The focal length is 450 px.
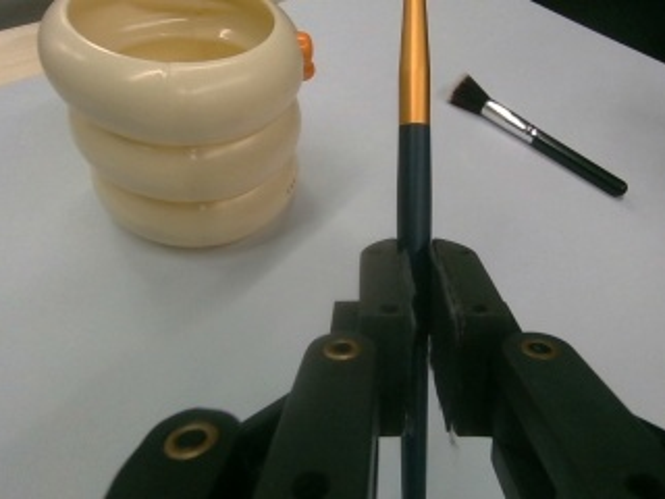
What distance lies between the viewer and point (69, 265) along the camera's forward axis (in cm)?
22.5

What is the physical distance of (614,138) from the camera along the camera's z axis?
1.134 feet

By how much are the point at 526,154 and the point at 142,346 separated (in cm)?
27.6

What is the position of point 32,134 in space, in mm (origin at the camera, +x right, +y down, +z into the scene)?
(-173, -67, 275)

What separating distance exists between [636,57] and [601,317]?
0.36 metres

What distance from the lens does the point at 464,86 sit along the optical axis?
1.107 feet

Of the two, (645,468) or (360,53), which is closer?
(645,468)

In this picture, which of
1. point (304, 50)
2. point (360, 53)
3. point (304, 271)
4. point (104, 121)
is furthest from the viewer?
point (360, 53)

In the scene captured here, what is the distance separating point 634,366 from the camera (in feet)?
0.72

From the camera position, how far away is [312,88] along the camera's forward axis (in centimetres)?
33.8

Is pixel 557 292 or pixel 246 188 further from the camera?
pixel 557 292

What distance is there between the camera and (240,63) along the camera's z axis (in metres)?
0.17

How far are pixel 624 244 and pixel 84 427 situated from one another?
30.6cm

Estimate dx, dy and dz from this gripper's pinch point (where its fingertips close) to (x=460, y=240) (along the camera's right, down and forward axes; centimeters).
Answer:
(5.6, -1.3, 14.8)

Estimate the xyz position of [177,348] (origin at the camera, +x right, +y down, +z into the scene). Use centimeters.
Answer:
(-6.7, 4.3, 20.4)

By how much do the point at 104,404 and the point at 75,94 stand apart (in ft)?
0.39

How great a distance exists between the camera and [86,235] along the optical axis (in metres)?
0.23

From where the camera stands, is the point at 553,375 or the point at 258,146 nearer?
the point at 553,375

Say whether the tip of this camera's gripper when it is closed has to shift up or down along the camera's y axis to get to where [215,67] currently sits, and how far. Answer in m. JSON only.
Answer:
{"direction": "up", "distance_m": 0.074}

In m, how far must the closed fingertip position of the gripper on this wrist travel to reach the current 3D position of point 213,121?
0.11

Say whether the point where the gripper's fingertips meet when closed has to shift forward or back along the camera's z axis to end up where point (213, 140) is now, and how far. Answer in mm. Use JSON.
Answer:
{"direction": "forward", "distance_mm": 71}

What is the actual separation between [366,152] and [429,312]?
0.740 feet

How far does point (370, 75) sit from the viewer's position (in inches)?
14.09

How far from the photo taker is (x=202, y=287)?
0.22 metres

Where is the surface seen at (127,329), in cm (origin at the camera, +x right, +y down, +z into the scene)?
(-9.0, 3.5, 20.8)

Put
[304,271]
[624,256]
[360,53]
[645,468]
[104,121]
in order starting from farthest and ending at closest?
[360,53] > [624,256] > [304,271] > [104,121] > [645,468]

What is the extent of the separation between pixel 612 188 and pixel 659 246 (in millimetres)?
50
